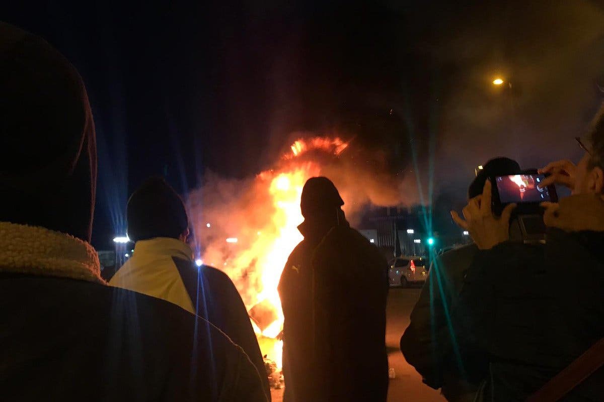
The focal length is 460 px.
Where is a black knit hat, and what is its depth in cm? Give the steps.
Pixel: (156, 211)
Edge pixels: (154, 236), (157, 177)
Size in pixels = sqrt((157 - 154)^2 + (236 - 177)^2) = 59 px
Actual size: about 24.0 cm
Distance = focal length * actual size / size in pixels = 460 * 24.0 / 59 = 187.1 cm
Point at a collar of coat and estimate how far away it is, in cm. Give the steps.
Pixel: (162, 248)
Edge pixels: (134, 246), (192, 250)
Size in pixels = sqrt((192 - 134)^2 + (250 - 246)^2) = 58 px
Actual size: about 21.9 cm
Distance = focal length * actual size / size in pixels = 460 * 21.9 / 58 = 173.7 cm
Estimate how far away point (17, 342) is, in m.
0.699
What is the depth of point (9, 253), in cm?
73.3
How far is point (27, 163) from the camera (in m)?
0.769
